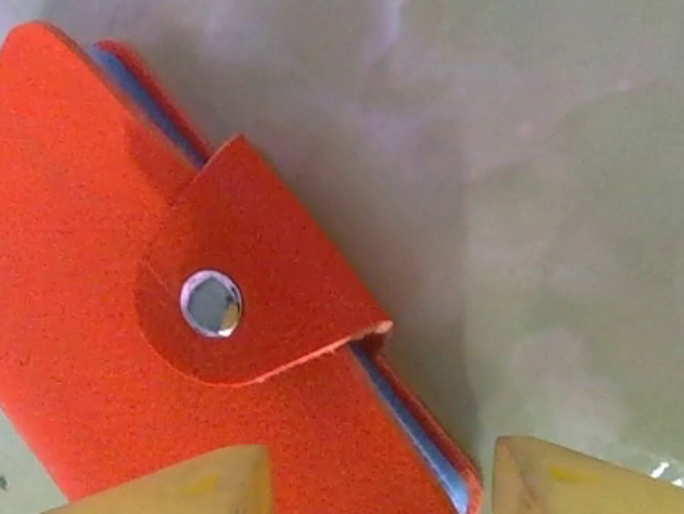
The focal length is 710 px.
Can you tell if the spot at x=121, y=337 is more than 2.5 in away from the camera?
yes

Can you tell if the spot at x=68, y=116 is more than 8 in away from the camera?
no

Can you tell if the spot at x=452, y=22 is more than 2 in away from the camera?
yes

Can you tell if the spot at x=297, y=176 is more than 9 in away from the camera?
no

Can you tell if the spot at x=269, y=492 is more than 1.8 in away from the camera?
yes

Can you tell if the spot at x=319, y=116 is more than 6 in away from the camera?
no

